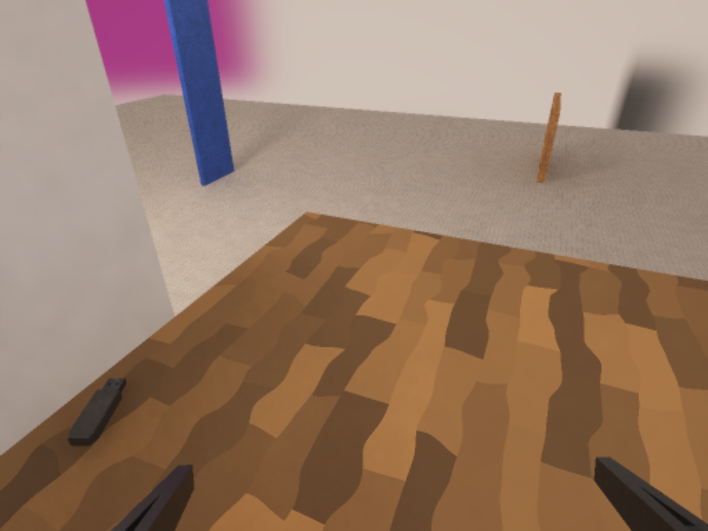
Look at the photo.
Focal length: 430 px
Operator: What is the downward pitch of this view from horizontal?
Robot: Around 31°.
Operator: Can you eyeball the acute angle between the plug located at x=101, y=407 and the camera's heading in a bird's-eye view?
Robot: Around 0°.
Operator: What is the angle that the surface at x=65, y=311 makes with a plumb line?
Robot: Around 0°.
